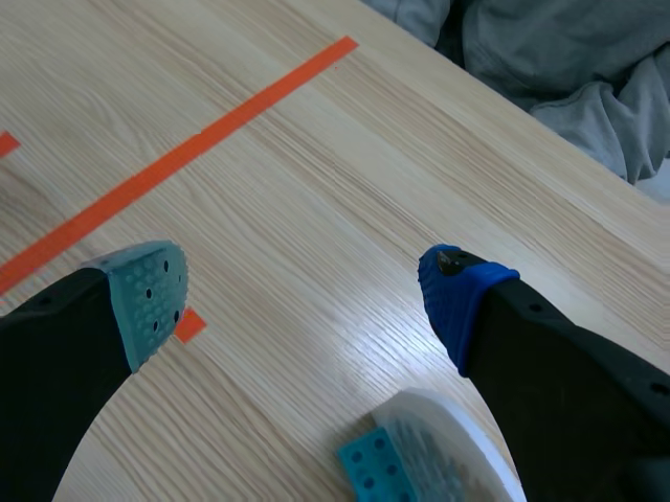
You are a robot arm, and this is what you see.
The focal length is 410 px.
* **farther from camera (point column 71, row 35 vs point column 297, row 273):** point column 71, row 35
* **viewer distance to point column 334, row 96:** 41.8 centimeters
* **sensor-to-point column 428, row 335 distance:** 32.2 centimeters
* **closer to camera (point column 66, row 98 vs point column 437, row 96):** point column 66, row 98
